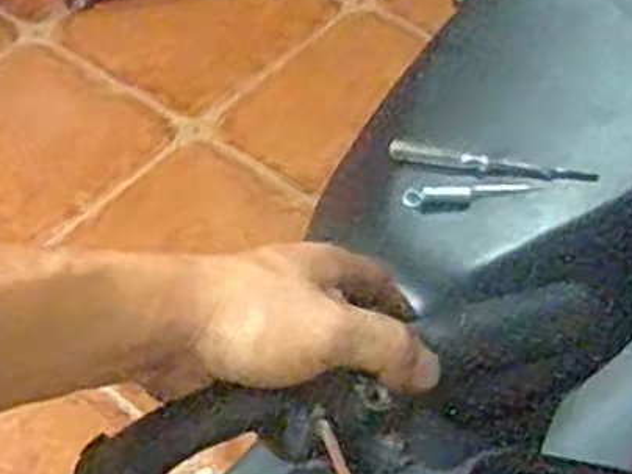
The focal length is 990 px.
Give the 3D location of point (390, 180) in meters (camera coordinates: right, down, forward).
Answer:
(0.060, -0.045, 0.798)

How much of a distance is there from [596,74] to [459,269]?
0.217 metres

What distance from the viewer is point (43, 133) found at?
1846 mm

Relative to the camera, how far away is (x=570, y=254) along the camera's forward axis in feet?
2.522

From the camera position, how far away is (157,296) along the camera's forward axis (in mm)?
350

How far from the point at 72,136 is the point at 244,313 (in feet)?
5.102

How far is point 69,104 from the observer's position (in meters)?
1.876

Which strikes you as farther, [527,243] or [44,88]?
[44,88]

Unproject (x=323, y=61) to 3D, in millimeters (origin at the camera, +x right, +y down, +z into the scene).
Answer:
(15, -343, 1938)

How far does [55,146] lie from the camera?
1.831m

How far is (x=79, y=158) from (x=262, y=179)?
392 mm

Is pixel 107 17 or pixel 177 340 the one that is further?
pixel 107 17

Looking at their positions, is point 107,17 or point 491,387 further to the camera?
point 107,17

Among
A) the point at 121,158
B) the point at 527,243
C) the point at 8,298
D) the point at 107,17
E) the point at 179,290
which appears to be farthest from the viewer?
the point at 107,17

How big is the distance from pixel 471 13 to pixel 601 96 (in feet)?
0.504

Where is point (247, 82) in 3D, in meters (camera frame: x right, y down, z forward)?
(-0.129, -0.295, 1.895)

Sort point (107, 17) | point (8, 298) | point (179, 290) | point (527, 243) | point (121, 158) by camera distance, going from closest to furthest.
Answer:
point (8, 298), point (179, 290), point (527, 243), point (121, 158), point (107, 17)

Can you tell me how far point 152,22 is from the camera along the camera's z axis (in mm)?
1995

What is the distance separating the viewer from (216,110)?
185.9 centimetres

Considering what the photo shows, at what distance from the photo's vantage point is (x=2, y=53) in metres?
2.012

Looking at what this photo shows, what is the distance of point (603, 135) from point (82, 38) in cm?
143.9

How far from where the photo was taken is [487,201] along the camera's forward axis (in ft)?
2.541

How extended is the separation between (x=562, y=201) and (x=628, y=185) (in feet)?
0.176
